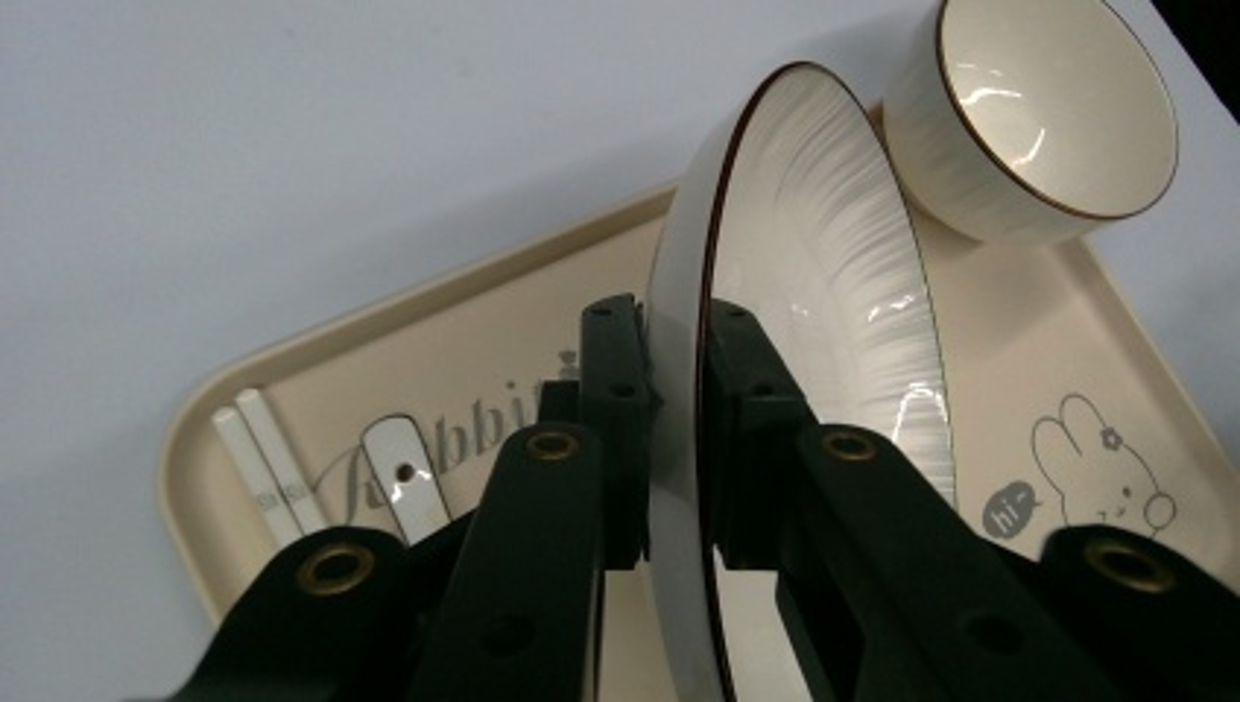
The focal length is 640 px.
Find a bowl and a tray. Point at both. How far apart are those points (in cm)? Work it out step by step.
Bowl: pixel (1027, 100), depth ≈ 28.8 cm
Tray: pixel (1086, 443), depth ≈ 28.7 cm
Difference in the image plane ≈ 15.9 cm
Depth difference = 28.8 − 28.7 = 0.1 cm
Total distance = √(difference in the image plane² + depth difference²) = √(15.9² + 0.1²) = 15.9 cm
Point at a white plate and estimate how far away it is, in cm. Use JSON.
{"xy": [791, 241], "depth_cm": 18.2}
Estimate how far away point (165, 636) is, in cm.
17.8
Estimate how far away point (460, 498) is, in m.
0.206
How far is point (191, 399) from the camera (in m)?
0.182
